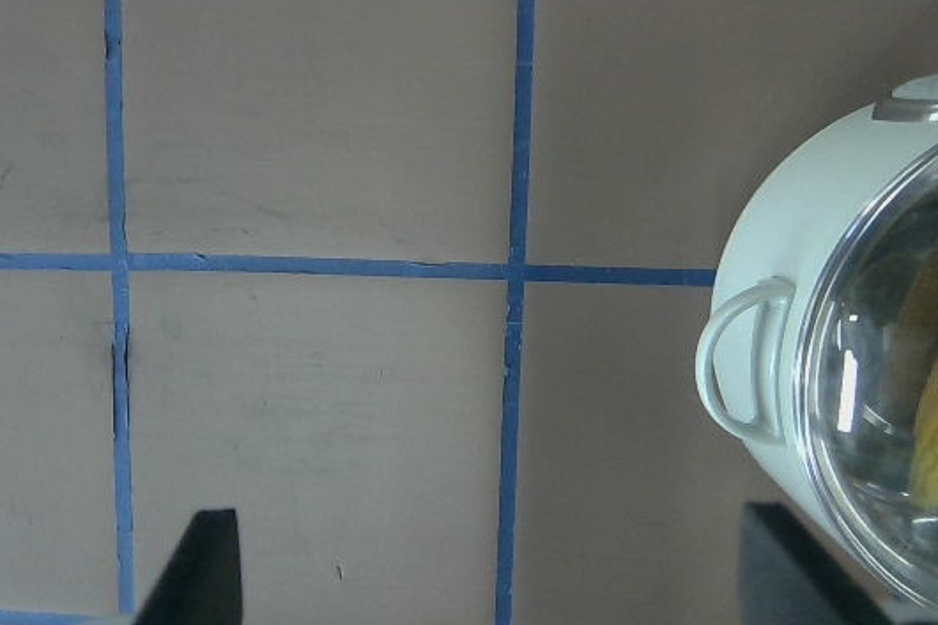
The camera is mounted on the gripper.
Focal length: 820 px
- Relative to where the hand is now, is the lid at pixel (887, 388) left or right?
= right
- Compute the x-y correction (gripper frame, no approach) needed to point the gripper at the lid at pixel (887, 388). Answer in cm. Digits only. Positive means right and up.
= (23.7, -5.6)
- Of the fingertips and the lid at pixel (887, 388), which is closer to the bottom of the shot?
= the fingertips
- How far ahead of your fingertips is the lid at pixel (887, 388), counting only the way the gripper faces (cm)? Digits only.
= 27.1
